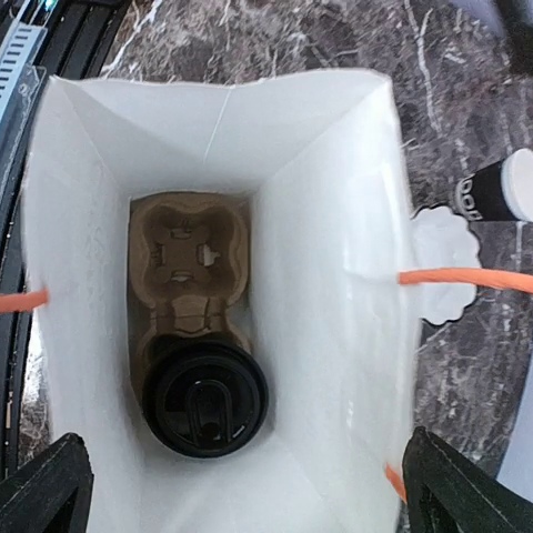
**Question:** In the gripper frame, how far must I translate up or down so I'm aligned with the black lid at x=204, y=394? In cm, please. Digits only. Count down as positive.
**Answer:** 10.2

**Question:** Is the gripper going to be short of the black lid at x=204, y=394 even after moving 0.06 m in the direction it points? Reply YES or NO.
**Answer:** YES

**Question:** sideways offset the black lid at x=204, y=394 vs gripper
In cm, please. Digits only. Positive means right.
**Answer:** -3.0

